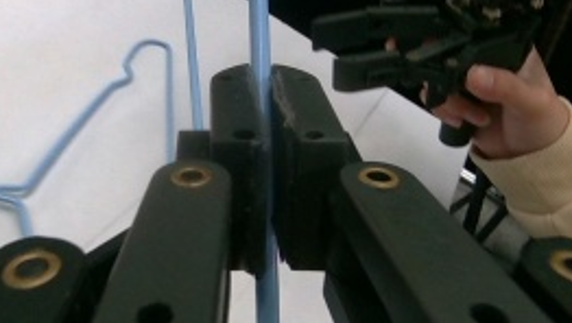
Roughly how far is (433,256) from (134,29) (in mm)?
432

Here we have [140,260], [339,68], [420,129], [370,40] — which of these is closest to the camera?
[140,260]

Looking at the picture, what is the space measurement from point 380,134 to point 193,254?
43.9cm

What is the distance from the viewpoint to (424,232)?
0.225ft

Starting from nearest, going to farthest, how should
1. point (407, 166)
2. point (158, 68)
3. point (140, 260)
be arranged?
point (140, 260), point (158, 68), point (407, 166)

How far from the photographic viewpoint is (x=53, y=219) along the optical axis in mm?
276

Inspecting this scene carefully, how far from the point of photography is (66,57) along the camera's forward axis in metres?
0.373

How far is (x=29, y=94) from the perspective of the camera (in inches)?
13.02

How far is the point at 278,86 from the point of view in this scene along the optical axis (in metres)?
0.108

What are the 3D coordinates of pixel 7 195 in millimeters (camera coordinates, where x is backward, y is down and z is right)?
(-270, 21, -170)

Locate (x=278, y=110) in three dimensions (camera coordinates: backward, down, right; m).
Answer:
(-0.100, -0.011, -0.002)

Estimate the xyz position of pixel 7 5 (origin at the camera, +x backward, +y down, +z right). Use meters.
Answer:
(-0.385, -0.138, -0.245)

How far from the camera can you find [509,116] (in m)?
0.342

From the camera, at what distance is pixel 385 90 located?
1.803 feet

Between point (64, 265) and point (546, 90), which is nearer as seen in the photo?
point (64, 265)

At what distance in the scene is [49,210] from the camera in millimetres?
278

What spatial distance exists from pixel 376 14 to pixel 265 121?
0.275 metres

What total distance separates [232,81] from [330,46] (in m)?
0.254

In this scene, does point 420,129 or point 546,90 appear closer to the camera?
point 546,90

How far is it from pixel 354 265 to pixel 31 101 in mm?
322

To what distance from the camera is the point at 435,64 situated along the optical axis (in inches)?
11.54

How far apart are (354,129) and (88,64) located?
0.254 metres

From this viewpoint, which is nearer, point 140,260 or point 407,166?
point 140,260
